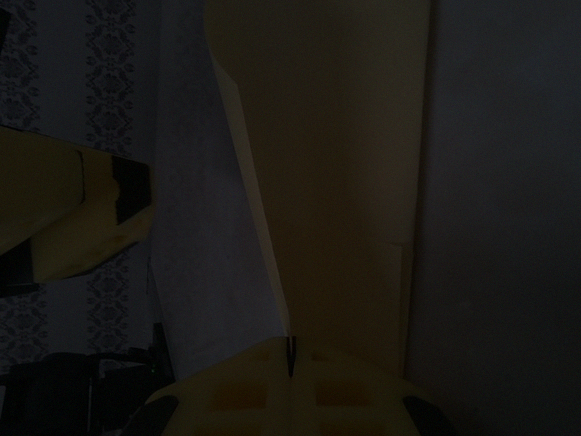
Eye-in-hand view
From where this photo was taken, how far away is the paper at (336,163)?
0.089 m.
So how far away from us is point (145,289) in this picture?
0.692 m.
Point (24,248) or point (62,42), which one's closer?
Point (24,248).
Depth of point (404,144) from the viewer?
0.079 m.
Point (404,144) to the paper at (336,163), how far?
0.017 m.
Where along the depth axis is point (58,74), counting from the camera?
0.546 m.
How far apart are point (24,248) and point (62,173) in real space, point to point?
0.072 m.
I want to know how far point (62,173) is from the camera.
0.085 m.
